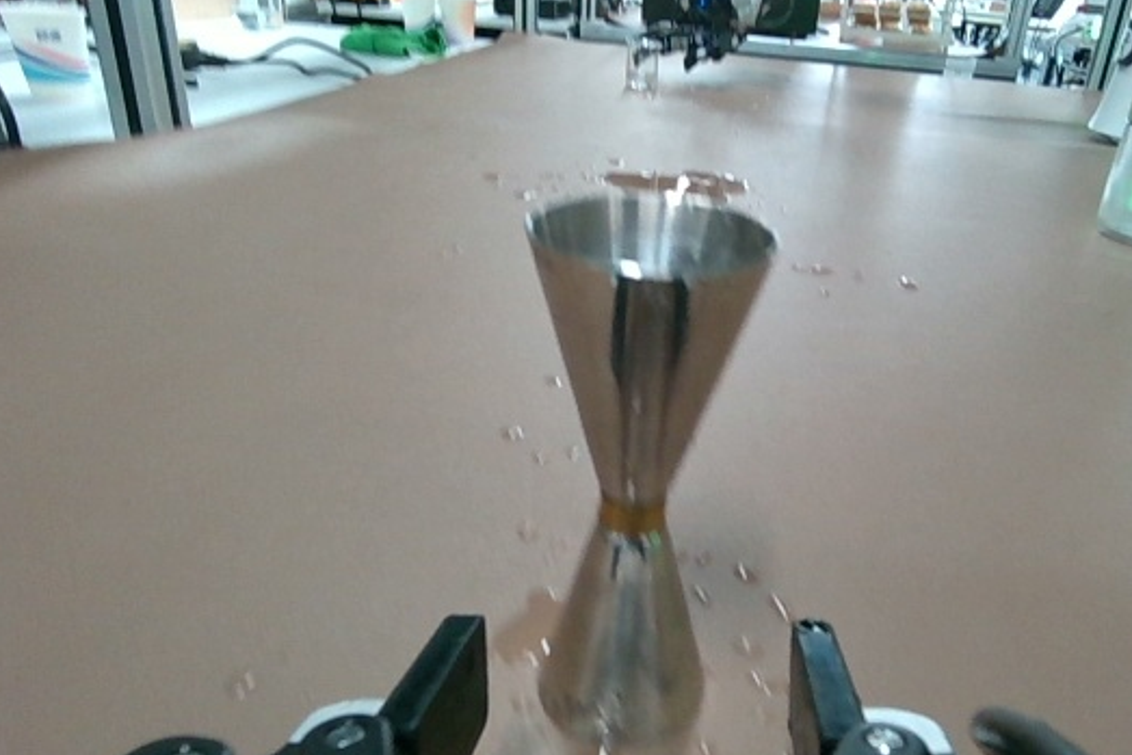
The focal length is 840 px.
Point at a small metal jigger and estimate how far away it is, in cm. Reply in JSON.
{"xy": [650, 273], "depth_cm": 13.6}
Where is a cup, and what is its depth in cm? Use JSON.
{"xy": [44, 29], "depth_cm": 85.6}
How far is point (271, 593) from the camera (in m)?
0.23
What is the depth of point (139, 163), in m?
0.61
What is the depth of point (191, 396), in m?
0.32
